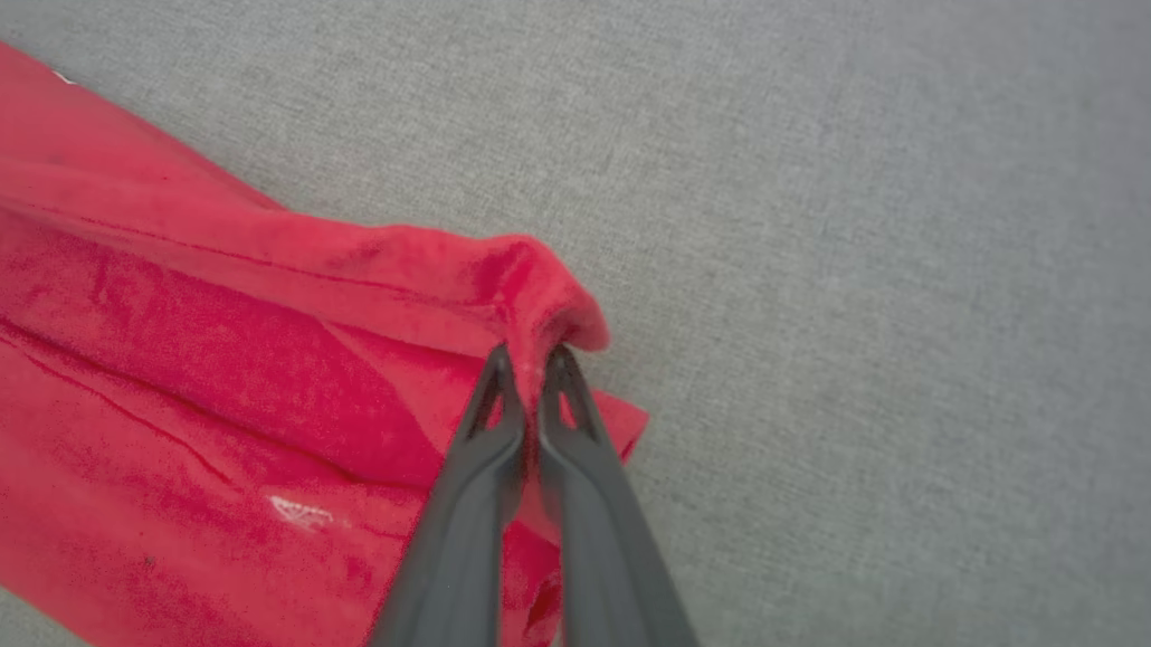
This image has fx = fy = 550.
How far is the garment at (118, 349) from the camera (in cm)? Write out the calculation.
Actual size ≈ 15.5 cm
Edges: (13, 593), (201, 157)
Apparent size = √((201 − 13)² + (593 − 157)²) = 475 px
Distance from the camera = focal length × actual size / apparent size = 550 × 15.5 / 475 = 17.9 cm
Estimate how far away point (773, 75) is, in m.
0.20
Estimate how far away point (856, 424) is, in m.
0.16
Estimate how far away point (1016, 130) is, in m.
0.19
